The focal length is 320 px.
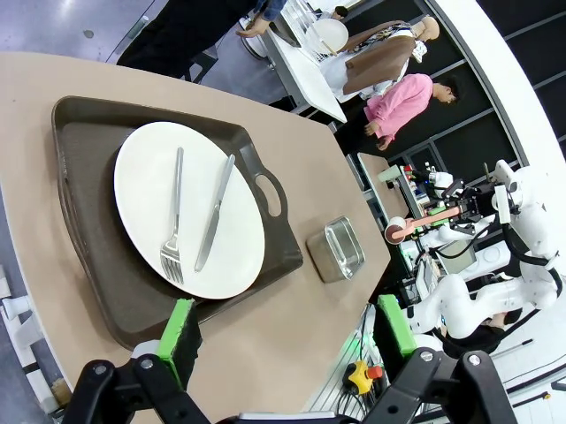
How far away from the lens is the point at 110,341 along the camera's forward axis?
264 mm

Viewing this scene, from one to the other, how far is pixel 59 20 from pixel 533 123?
16.229 ft

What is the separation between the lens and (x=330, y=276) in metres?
0.648

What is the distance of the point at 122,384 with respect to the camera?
8.9 centimetres

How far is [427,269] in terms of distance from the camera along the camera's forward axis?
2489 mm

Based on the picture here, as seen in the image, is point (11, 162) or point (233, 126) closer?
point (11, 162)

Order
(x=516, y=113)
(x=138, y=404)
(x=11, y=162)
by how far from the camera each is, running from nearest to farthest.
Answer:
(x=138, y=404) → (x=11, y=162) → (x=516, y=113)

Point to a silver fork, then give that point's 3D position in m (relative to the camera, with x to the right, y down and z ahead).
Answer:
(172, 250), at (-0.127, 0.039, 0.359)

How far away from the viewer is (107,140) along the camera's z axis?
35.0 cm

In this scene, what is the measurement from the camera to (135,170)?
1.174ft

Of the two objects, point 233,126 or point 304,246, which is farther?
point 304,246

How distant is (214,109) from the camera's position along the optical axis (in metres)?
0.589

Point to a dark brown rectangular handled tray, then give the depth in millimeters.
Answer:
(89,177), 313 millimeters

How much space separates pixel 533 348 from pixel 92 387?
4.746ft

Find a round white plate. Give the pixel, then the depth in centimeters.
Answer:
[142,185], 36.3 centimeters

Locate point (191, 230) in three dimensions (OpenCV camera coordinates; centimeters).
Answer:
(-11.6, 1.8, 40.4)

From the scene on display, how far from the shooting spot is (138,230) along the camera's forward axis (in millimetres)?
329

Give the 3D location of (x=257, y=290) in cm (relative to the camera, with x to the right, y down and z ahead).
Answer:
(-3.4, 10.5, 45.3)

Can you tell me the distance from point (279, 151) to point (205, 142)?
29.5 centimetres

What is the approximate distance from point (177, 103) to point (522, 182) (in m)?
0.735
